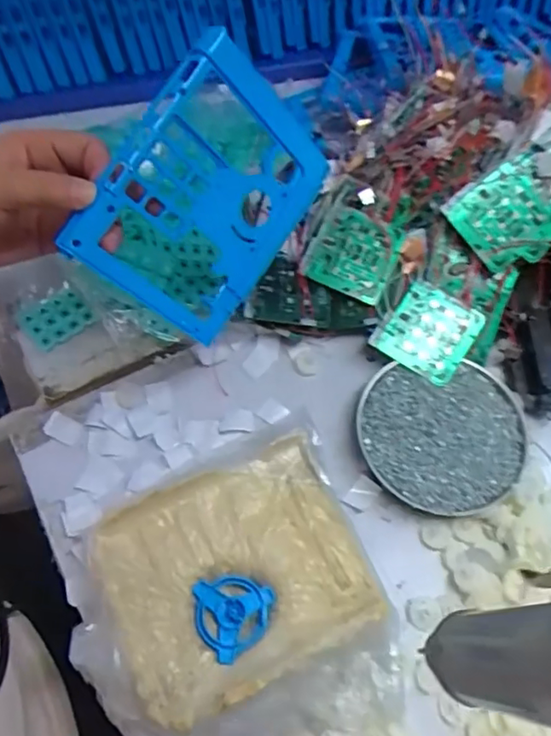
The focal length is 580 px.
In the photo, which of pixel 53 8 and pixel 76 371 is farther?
pixel 53 8

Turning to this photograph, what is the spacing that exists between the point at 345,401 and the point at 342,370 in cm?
3.0

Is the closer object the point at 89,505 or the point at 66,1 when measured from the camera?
the point at 89,505

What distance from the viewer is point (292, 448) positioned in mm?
451

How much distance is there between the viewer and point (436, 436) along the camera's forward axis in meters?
0.468

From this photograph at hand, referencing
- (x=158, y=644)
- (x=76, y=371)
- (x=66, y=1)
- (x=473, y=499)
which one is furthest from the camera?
(x=66, y=1)

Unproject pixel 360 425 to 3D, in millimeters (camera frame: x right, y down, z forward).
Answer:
(70, 47, 477)

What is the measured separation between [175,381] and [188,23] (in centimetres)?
39.1

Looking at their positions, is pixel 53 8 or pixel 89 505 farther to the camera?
pixel 53 8

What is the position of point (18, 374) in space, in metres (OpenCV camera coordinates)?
(-0.383, 0.010, 0.864)

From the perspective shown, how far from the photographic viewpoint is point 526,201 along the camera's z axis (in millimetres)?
484

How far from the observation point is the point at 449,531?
451 mm

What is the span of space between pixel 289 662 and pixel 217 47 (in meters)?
0.393

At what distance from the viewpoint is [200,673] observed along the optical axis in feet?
1.277

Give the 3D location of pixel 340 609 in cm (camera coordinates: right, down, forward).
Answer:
(4.5, 16.5, 39.8)

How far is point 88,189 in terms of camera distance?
13.21 inches

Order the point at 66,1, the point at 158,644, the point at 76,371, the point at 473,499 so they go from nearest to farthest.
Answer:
the point at 158,644
the point at 473,499
the point at 76,371
the point at 66,1

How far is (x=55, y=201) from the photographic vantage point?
33.3 cm

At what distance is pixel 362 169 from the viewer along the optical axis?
0.511m

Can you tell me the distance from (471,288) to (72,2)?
18.24 inches

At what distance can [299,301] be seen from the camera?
0.499 m

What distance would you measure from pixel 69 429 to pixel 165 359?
0.326ft

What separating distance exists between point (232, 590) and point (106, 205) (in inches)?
10.80
